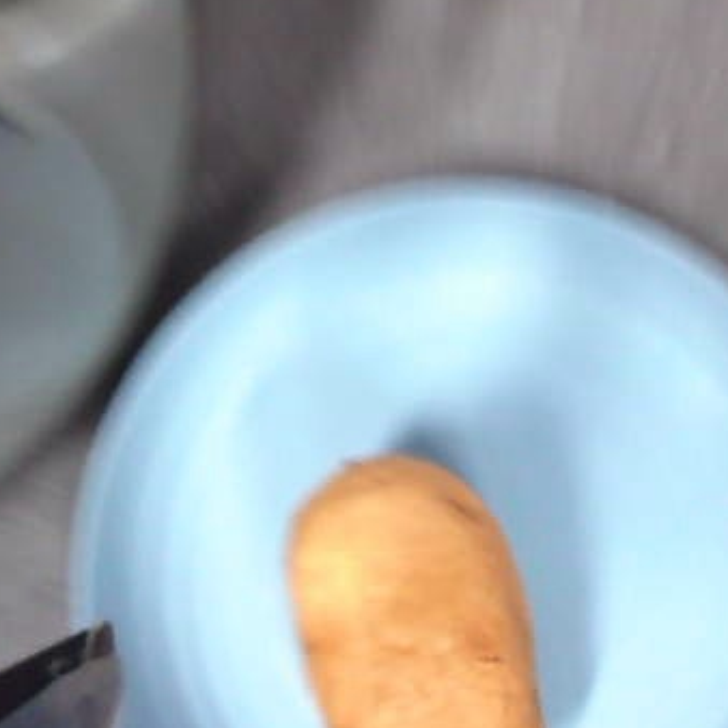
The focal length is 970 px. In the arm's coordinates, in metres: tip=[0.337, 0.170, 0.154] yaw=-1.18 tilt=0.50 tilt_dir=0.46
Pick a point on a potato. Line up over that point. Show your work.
Potato: at (412, 614)
Where the gripper would land: (475, 627)
Gap right in the image: about -0.013 m
Gap up in the image: about 0.002 m
Image right, in the arm's axes = (cos(yaw), sin(yaw)) = (cos(-1.18), sin(-1.18)) = (0.381, -0.925)
Image up, in the arm's axes = (-sin(yaw), cos(yaw)) = (0.925, 0.381)
Move = gap right * image right + gap up * image up = -0.013 * (0.381, -0.925) + 0.002 * (0.925, 0.381) = (-0.003, 0.013) m
New position = tip + move = (0.337, 0.170) + (-0.003, 0.013) = (0.334, 0.183) m
Distance to move = sqrt((-0.003)^2 + 0.013^2) = 0.013 m
Lined up already (within 0.02 m)? 0.013 < 0.02, so yes
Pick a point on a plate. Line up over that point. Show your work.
Plate: at (522, 334)
Where the gripper would land: (475, 627)
Gap right in the image: about 0.012 m
Gap up in the image: about 0.076 m
Image right, in the arm's axes = (cos(yaw), sin(yaw)) = (cos(-1.18), sin(-1.18)) = (0.381, -0.925)
Image up, in the arm's axes = (-sin(yaw), cos(yaw)) = (0.925, 0.381)
Move = gap right * image right + gap up * image up = 0.012 * (0.381, -0.925) + 0.076 * (0.925, 0.381) = (0.075, 0.018) m
New position = tip + move = (0.337, 0.170) + (0.075, 0.018) = (0.412, 0.188) m
Distance to move = sqrt(0.075^2 + 0.018^2) = 0.077 m
Lined up already (within 0.02 m)? 0.077 >= 0.02, so no
